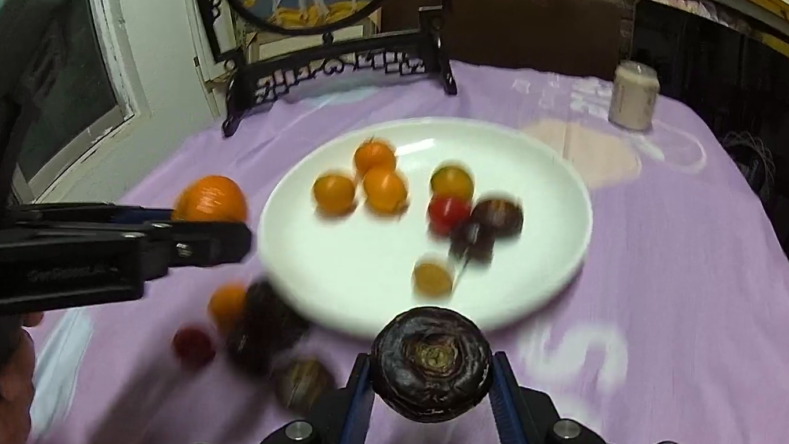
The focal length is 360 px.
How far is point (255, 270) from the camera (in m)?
0.27
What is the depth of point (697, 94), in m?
1.75
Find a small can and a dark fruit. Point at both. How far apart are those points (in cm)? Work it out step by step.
Small can: pixel (636, 86), depth ≈ 36.1 cm
Dark fruit: pixel (431, 358), depth ≈ 11.1 cm
Gap in the image plane ≈ 37.5 cm
Depth gap = 36.1 - 11.1 = 25.0 cm
Distance = √(gap in the image plane² + depth gap²) = √(37.5² + 25.0²) = 45.1 cm
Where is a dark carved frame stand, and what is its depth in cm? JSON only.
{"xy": [405, 52], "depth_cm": 51.2}
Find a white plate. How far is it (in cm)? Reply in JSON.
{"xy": [344, 272], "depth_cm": 25.1}
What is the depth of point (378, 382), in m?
0.11
